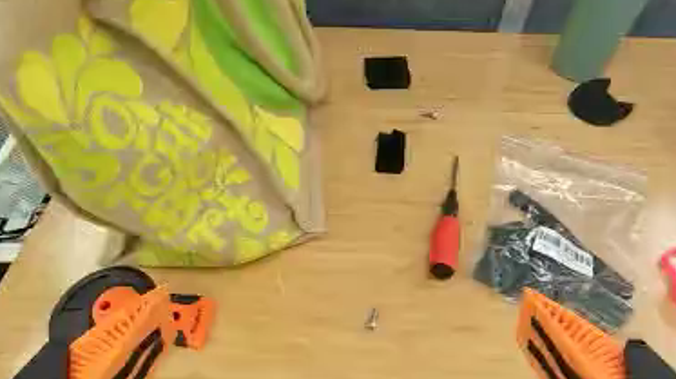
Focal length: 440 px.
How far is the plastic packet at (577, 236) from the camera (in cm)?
42.0
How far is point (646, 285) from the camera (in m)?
0.403
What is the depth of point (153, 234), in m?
0.331
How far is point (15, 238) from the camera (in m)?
0.648
